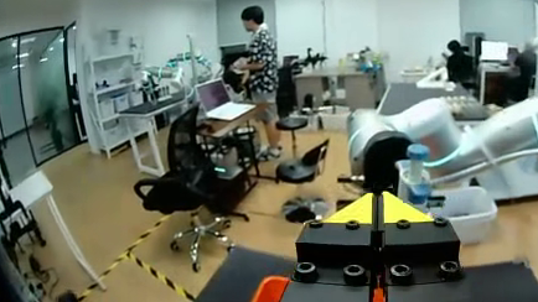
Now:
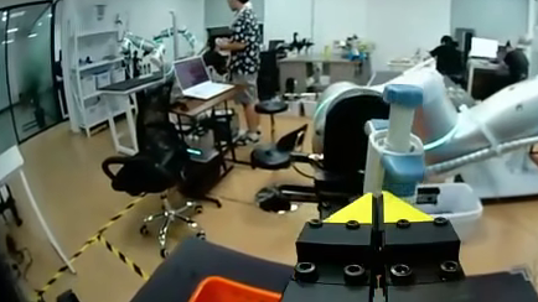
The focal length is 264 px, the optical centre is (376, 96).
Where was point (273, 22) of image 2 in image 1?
[286, 38]
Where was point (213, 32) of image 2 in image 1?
[227, 51]
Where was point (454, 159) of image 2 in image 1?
[460, 171]
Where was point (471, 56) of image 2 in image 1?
[482, 60]
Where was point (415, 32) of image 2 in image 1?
[427, 40]
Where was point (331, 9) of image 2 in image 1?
[342, 22]
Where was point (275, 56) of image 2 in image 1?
[291, 72]
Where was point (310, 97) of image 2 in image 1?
[327, 110]
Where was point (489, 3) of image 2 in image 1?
[496, 6]
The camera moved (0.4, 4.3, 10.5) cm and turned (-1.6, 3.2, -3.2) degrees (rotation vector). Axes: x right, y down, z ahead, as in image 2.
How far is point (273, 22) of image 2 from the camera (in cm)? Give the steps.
In image 1: (286, 38)
Lens distortion: too large to triangulate
Depth by eye ≈ 489.5 cm
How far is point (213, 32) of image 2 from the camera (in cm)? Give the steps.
In image 1: (227, 51)
Lens distortion: too large to triangulate
Depth by eye ≈ 499.3 cm
